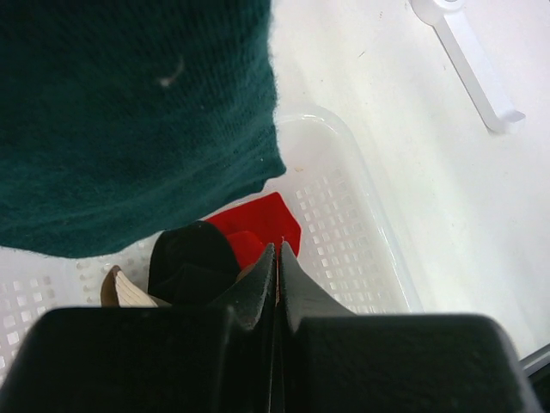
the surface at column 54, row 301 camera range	25 centimetres
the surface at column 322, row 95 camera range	36 centimetres
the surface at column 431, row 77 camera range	40 centimetres
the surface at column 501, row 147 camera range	41 centimetres
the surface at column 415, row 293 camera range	23 centimetres
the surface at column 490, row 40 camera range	43 centimetres
